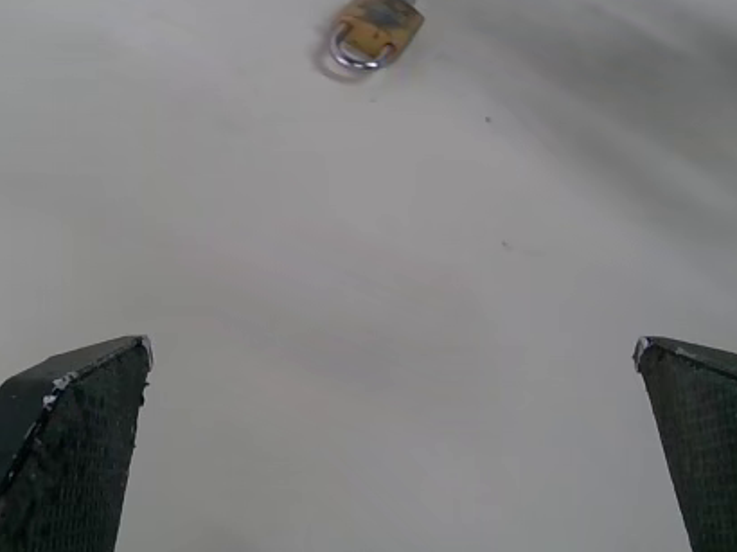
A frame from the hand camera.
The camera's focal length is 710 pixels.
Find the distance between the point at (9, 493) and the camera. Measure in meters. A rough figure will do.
0.06 m

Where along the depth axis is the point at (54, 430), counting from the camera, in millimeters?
68 mm

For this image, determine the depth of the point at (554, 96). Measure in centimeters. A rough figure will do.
25 cm

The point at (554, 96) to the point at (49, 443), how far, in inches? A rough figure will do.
9 in

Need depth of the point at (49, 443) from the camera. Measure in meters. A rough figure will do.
0.07 m

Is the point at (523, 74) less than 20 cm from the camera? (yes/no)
no

